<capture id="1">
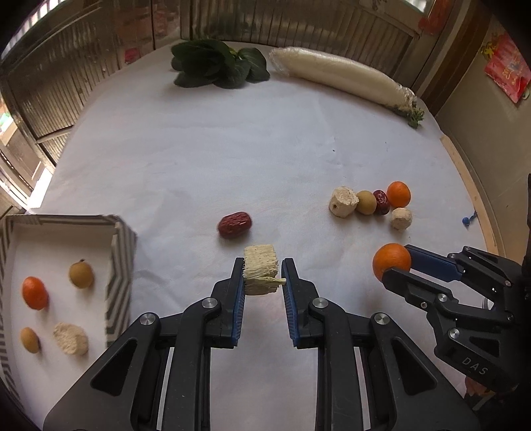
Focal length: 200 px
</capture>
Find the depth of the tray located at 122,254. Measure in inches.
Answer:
The tray located at 122,254 is at a depth of 5.0 in.
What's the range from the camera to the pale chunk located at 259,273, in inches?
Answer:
In this image, the depth of the pale chunk located at 259,273 is roughly 4.1 in.
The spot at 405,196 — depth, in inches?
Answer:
The spot at 405,196 appears at a camera distance of 7.6 in.
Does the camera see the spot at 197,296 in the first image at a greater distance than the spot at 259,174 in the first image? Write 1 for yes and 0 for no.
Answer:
0
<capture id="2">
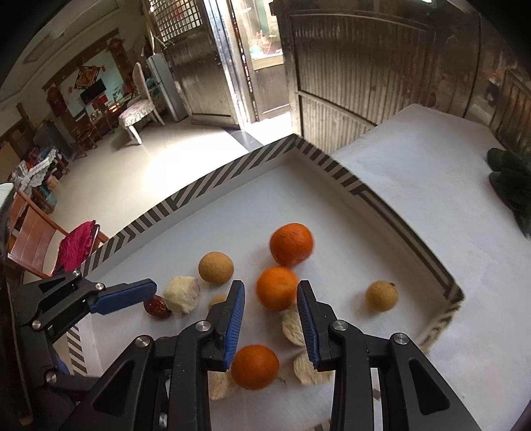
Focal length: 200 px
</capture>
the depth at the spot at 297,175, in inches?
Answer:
From the viewpoint of this photo, the spot at 297,175 is 8.3 in away.
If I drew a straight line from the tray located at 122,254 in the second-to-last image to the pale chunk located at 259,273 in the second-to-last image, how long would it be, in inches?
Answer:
A string stretched from the tray located at 122,254 in the second-to-last image to the pale chunk located at 259,273 in the second-to-last image would measure 4.2 in.
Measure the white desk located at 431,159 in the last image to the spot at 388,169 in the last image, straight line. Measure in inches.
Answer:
The white desk located at 431,159 in the last image and the spot at 388,169 in the last image are 3.6 in apart.
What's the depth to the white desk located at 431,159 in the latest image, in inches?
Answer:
Seen from the camera, the white desk located at 431,159 in the latest image lies at a depth of 8.0 in.
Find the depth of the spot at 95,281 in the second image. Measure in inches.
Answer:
The spot at 95,281 in the second image appears at a camera distance of 7.1 in.
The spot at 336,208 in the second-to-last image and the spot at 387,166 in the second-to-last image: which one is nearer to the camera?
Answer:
Between the spot at 336,208 in the second-to-last image and the spot at 387,166 in the second-to-last image, the one more in the foreground is the spot at 336,208 in the second-to-last image.
